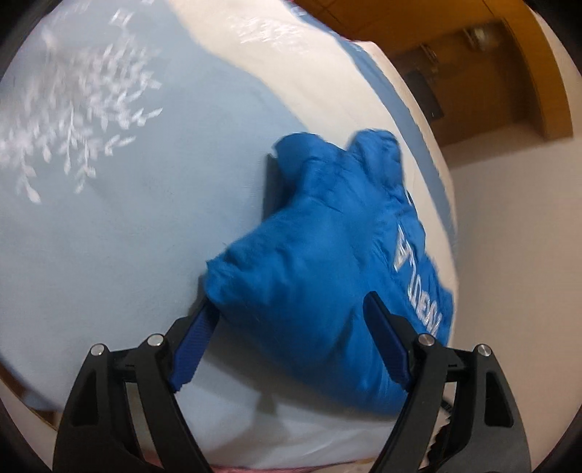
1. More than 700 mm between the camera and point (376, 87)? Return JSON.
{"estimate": false}
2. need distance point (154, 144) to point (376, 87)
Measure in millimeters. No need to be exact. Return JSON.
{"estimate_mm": 561}
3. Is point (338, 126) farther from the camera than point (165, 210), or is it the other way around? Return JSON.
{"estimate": "point (338, 126)"}
